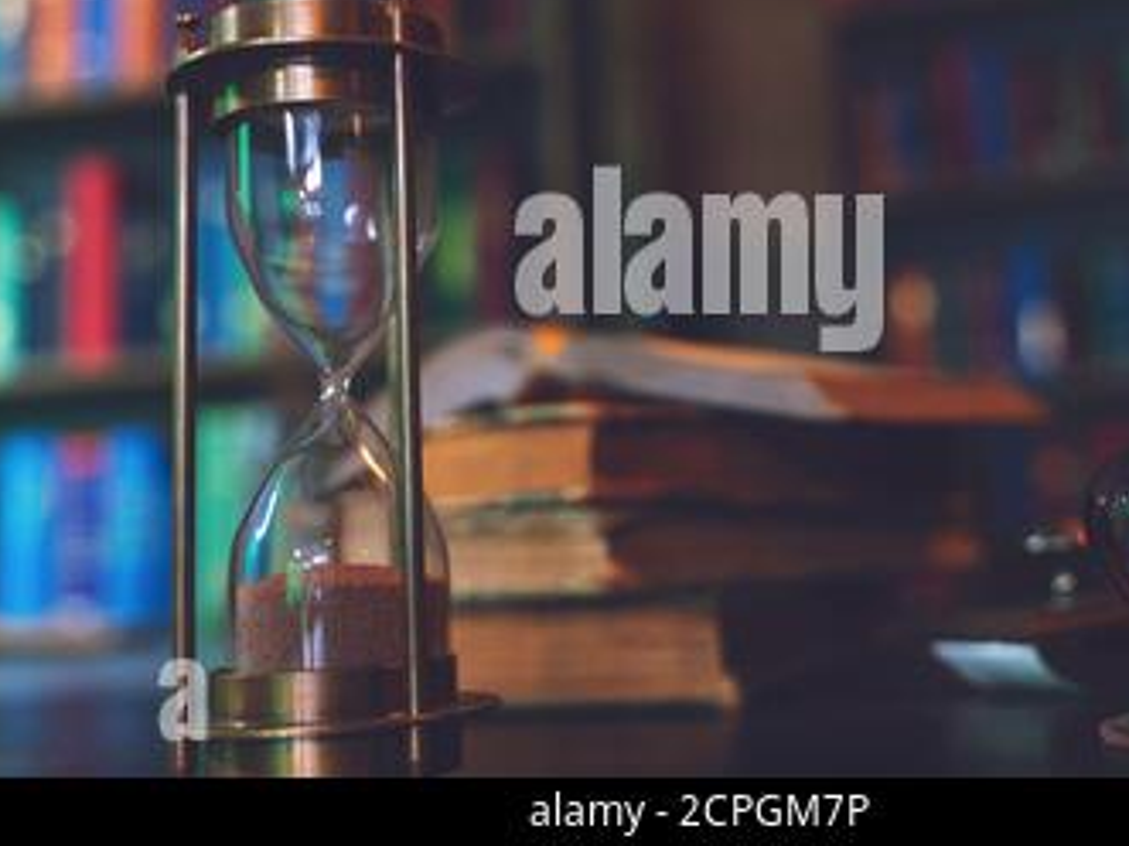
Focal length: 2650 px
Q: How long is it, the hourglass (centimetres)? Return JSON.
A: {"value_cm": 16.4}
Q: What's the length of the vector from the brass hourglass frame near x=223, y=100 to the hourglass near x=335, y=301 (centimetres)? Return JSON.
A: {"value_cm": 5.4}
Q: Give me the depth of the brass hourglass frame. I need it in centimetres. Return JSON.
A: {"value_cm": 57.9}
